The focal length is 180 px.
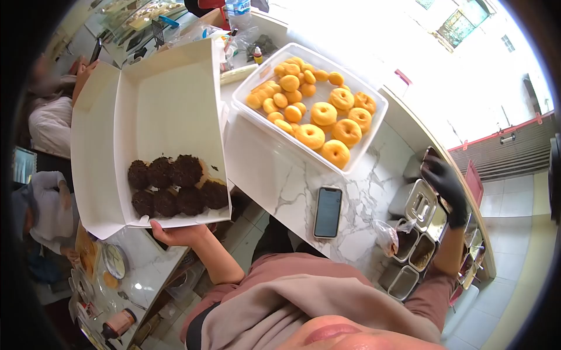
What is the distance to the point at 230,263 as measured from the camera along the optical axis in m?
0.328

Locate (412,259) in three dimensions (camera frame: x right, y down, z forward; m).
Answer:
(0.478, 0.302, 0.513)

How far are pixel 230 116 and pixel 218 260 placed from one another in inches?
16.64

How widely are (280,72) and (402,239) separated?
2.250 feet

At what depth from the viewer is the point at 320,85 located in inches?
19.72

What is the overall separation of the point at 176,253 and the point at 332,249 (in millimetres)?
499

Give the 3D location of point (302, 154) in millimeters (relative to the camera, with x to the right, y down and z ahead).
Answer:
(45, -78, 539)

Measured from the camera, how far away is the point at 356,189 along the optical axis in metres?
0.540

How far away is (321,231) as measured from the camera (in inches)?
19.92

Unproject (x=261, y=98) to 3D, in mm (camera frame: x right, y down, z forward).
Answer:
(-70, -224, 453)

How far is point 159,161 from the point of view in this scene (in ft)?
0.739

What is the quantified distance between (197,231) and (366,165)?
1.686 feet

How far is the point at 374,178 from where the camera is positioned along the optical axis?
0.550m

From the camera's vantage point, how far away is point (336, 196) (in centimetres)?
51.7

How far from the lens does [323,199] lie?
0.516 meters

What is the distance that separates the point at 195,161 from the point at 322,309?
0.819 ft

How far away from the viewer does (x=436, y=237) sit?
46.1 centimetres
